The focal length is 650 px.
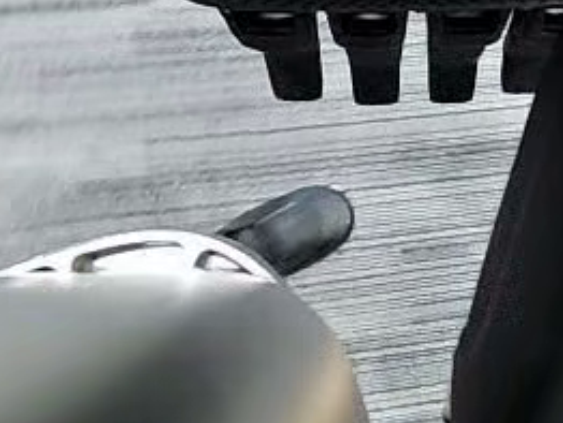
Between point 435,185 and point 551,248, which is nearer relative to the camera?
point 551,248

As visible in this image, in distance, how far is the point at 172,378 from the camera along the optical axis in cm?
9.3

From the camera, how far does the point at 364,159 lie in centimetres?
59.4

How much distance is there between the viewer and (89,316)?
110 mm

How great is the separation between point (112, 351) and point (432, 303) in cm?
51.2

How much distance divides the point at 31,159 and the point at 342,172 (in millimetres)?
269

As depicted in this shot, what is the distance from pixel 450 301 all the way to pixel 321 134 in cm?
19.3

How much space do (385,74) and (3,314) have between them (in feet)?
0.340

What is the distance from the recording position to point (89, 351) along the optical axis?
0.100 meters

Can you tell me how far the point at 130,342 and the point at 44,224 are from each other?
1.798 ft

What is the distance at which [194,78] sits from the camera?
2.012 feet

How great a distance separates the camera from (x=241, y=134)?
0.606 meters

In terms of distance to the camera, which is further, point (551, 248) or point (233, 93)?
point (233, 93)

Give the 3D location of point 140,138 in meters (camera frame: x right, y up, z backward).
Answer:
(-0.120, 0.067, -0.616)

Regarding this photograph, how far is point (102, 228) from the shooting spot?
0.616 meters

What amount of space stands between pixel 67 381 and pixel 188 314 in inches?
0.87

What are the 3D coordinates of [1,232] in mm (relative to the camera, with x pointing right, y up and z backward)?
(-232, -16, -625)

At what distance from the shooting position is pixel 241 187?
604 millimetres

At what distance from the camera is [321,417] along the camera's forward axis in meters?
0.100

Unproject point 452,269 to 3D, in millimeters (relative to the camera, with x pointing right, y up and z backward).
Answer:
(155, -53, -581)
